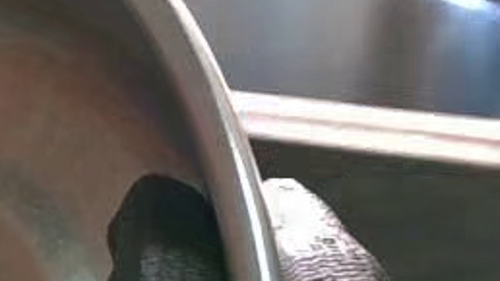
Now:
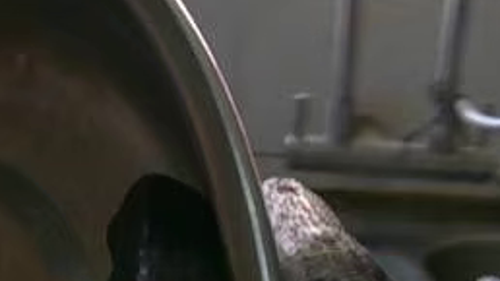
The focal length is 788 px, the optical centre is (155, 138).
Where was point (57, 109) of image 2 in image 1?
moved
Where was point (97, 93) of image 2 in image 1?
moved
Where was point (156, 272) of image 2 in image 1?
on the gripper
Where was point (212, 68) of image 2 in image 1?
on the gripper
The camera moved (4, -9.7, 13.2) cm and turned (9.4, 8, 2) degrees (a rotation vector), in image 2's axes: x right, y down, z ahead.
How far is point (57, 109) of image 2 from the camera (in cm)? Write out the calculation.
Same point in image 1: it moved, so can't triangulate
Depth by eye: about 14.1 cm
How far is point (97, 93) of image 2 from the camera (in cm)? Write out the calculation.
Same point in image 1: it moved, so can't triangulate
Depth by eye: about 13.3 cm
